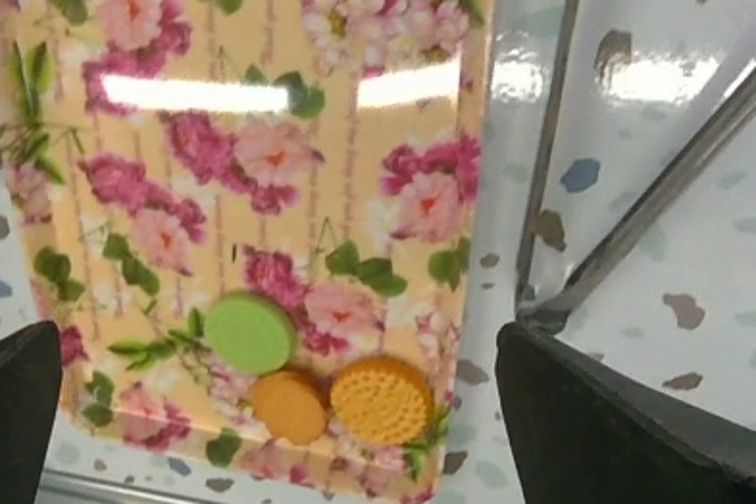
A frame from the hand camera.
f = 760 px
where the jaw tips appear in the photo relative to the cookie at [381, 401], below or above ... above
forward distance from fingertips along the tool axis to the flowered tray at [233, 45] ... 0.17 metres
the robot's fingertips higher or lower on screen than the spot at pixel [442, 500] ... higher
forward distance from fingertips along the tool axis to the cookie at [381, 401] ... 0.09 metres
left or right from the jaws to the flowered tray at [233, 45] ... left
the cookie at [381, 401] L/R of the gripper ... right
